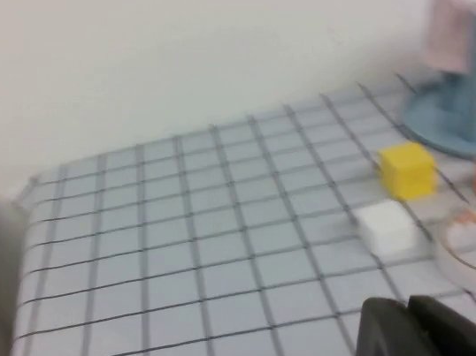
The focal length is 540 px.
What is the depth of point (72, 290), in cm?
47.1
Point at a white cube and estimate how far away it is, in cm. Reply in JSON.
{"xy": [388, 231], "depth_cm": 42.4}
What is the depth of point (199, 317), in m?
0.418
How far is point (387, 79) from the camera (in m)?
0.699
